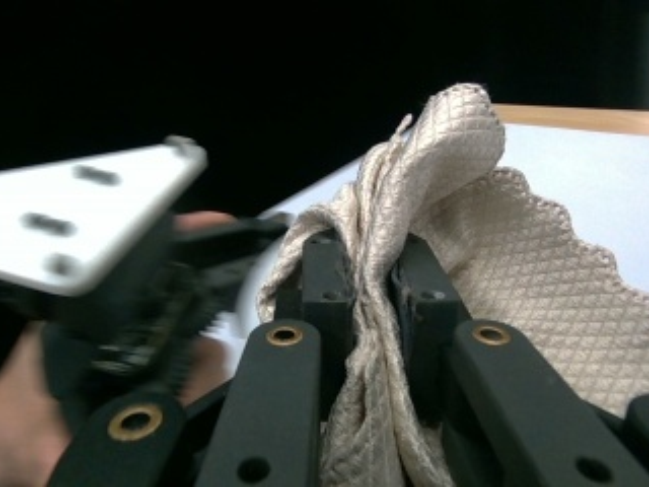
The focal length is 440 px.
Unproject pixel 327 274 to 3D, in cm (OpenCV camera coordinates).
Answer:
(0.1, 0.6, 8.6)

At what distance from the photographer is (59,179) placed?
5.04 inches

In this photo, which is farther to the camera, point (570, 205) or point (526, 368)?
point (570, 205)

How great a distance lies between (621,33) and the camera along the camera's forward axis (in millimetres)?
1186

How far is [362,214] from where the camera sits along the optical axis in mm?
98

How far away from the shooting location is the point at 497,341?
0.07m

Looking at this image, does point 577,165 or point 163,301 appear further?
point 577,165

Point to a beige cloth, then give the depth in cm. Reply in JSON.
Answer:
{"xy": [503, 244], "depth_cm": 13.3}

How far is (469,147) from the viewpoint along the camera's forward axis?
0.10 m

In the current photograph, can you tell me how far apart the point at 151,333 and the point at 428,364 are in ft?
0.36

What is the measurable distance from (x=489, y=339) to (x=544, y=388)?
14 millimetres

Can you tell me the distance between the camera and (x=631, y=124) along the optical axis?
443 millimetres

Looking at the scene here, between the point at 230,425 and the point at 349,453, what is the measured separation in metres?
0.03

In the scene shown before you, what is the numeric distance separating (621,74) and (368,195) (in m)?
1.50

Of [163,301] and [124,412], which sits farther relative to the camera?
[163,301]

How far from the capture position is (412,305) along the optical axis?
77 mm

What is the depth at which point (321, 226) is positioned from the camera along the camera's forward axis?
4.30 inches

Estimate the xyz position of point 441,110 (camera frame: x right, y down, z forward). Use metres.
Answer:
(0.025, -0.029, 0.095)
